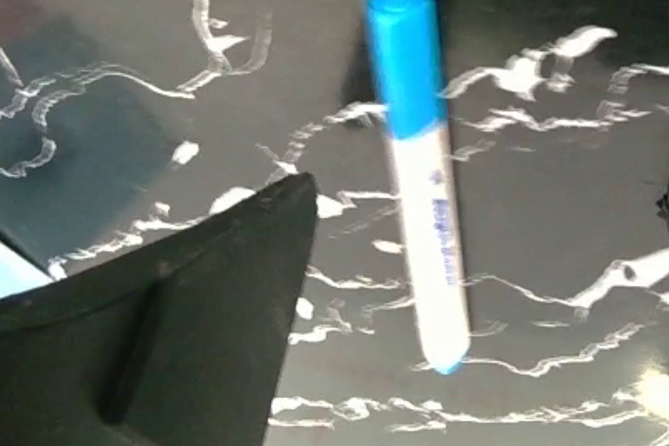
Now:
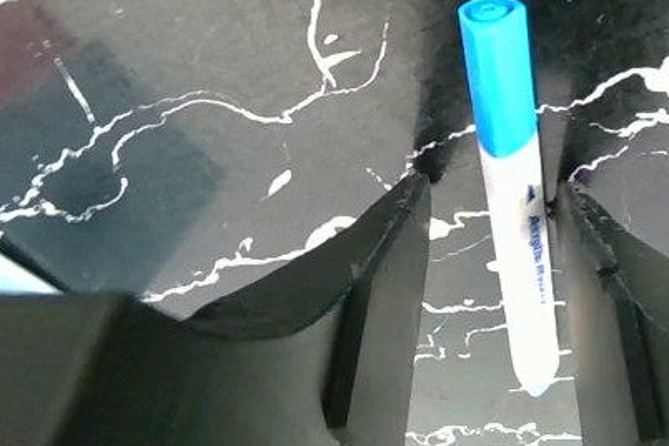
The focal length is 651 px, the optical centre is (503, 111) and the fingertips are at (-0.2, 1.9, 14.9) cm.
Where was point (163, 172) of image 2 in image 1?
[89, 137]
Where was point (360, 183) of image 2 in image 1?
[256, 159]
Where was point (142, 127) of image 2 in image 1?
[65, 94]
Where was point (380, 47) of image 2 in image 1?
[265, 34]
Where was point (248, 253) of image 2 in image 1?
[165, 217]
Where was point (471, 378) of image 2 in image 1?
[377, 353]
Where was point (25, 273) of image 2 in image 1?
out of view
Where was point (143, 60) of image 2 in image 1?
[61, 33]
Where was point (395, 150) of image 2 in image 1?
[285, 130]
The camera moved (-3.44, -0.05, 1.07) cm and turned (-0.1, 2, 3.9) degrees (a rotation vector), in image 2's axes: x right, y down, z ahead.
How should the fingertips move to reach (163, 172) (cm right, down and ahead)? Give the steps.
Same point in image 1: (89, 137)
Lens distortion: small
Corrected for the turn = (89, 137) rotated by (0.1, -2, -3.9) degrees = (59, 166)
Disparity in x = 59 - 163 = -104 px
Pixels from centre = 59 - 503 = -444 px
Depth = (focal length * move right - pixels from centre * move ahead) / disparity = (651 * (-3.44) - (-444) * 1.07) / (-104) = (-2239.44 - (-475.08)) / (-104) = -1764.36 / (-104) = 17.0 cm
Right of the camera = (x - centre x) * depth / focal length = (163 - 503) * 17.0 / 651 = -8.9 cm
Down from the camera = (y - centre y) * depth / focal length = (172 - 111) * 17.0 / 651 = 1.6 cm
From the fingertips = (right, down, depth) - fingertips = (-8.9, 1.6, 17.0) - (-0.2, 1.9, 14.9) = (-8.7, -0.3, 2.1) cm
Between the fingers? no
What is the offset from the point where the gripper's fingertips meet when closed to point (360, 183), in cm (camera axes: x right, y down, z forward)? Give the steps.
Same point in image 1: (256, 159)
Lens distortion: small
Corrected for the turn = (256, 159) rotated by (0.1, -2, -3.9) degrees = (234, 176)
Disparity in x = 234 - 360 = -126 px
Pixels from centre = 234 - 503 = -269 px
Depth = (focal length * move right - pixels from centre * move ahead) / disparity = (651 * (-3.44) - (-269) * 1.07) / (-126) = (-2239.44 - (-287.83)) / (-126) = -1951.61 / (-126) = 15.5 cm
Right of the camera = (x - centre x) * depth / focal length = (360 - 503) * 15.5 / 651 = -3.4 cm
Down from the camera = (y - centre y) * depth / focal length = (183 - 111) * 15.5 / 651 = 1.7 cm
From the fingertips = (right, down, depth) - fingertips = (-3.4, 1.7, 15.5) - (-0.2, 1.9, 14.9) = (-3.2, -0.2, 0.6) cm
Between the fingers? maybe
